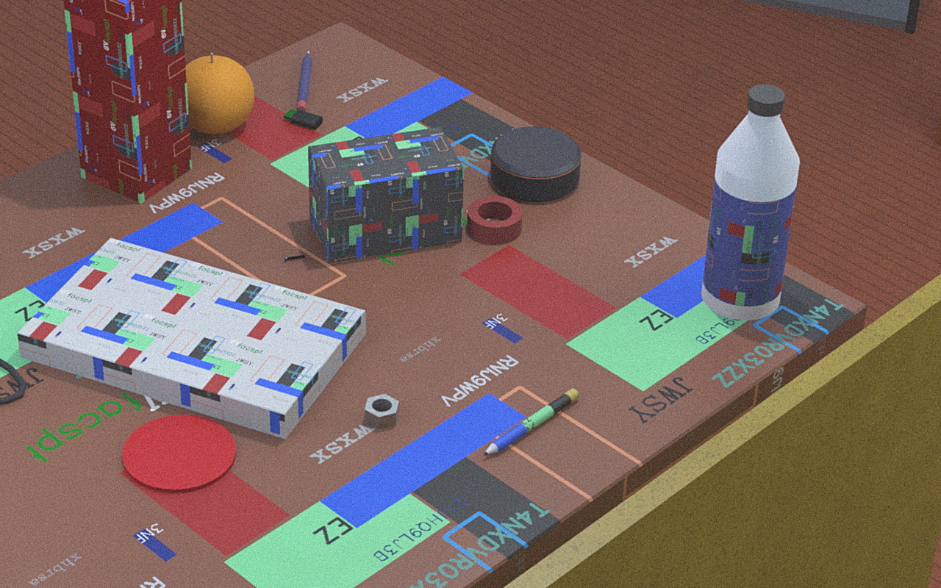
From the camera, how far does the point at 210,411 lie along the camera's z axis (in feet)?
5.716

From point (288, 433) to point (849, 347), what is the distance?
45.2cm

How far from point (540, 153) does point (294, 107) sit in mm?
273

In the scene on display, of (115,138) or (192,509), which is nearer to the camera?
(192,509)

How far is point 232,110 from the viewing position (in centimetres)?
204.5

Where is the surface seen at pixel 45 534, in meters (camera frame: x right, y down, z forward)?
(-0.324, 0.183, 1.630)

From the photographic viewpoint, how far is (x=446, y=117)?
6.945ft

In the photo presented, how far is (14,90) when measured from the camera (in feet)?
11.370

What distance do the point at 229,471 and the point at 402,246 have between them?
0.328m

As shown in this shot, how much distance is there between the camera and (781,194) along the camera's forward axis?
1793mm

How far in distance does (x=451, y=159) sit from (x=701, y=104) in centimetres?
163.6

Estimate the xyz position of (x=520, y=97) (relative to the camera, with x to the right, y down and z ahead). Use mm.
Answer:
(81, -321, 3489)

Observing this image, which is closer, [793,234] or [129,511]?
[129,511]

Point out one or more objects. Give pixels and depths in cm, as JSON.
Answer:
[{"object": "box", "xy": [385, 194], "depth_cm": 189.1}]

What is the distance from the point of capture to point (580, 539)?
1490mm

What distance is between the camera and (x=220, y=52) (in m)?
3.577

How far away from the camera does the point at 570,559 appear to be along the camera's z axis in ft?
4.833

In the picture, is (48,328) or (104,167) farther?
(104,167)
